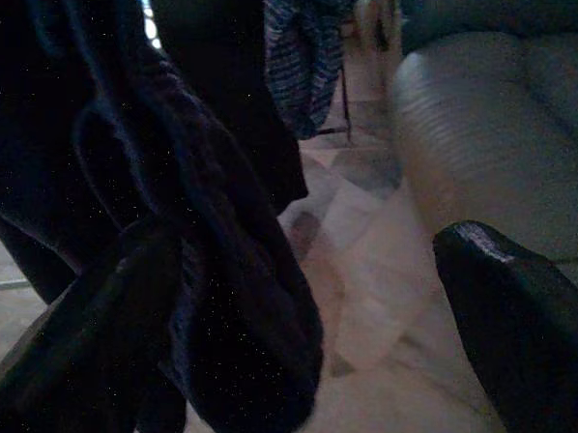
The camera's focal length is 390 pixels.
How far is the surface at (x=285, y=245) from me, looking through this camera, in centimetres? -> Approximately 13.5 cm.
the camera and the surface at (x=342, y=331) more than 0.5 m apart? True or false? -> True.
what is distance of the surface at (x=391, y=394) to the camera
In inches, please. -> Approximately 29.7 in.
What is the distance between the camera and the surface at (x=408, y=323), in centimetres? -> Approximately 83.9 cm.
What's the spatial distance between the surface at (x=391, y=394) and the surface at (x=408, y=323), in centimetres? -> Approximately 15.4 cm.
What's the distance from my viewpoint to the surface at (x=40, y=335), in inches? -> Approximately 2.4 in.
